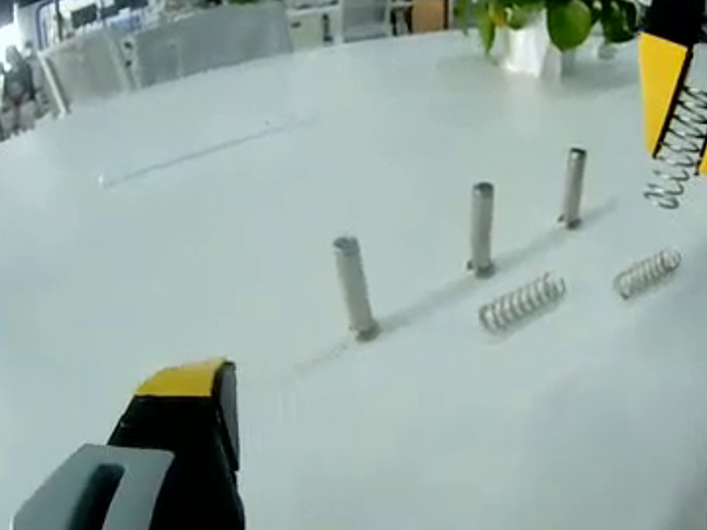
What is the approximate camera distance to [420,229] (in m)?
0.293

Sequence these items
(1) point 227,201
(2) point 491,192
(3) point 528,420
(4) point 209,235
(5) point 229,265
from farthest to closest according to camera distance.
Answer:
(1) point 227,201, (4) point 209,235, (5) point 229,265, (2) point 491,192, (3) point 528,420

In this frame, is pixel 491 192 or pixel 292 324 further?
pixel 292 324

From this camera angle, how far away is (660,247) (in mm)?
230

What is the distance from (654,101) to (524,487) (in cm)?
16.2

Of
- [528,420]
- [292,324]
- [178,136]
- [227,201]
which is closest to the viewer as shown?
[528,420]

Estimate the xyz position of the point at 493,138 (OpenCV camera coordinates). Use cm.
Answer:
(14.7, -13.4, 41.1)

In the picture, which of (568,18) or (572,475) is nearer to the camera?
(572,475)

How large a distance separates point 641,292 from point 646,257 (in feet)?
0.129

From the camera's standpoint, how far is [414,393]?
0.189 m

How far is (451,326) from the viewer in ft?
0.715

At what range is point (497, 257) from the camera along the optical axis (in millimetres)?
257

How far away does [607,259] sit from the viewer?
23.5 cm

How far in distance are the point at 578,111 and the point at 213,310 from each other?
492 millimetres

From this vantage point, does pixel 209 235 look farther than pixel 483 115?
No

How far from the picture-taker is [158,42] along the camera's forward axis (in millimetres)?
898

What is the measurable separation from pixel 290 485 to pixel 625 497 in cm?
13.4

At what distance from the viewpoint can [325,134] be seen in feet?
1.540

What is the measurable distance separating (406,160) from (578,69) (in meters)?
0.536

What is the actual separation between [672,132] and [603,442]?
0.134 metres

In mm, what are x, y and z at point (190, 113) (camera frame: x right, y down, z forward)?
(-288, -234, 634)

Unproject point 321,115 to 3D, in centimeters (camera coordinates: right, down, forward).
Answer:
(-4.8, -19.6, 53.3)

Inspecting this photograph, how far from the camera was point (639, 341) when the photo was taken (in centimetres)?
17.9
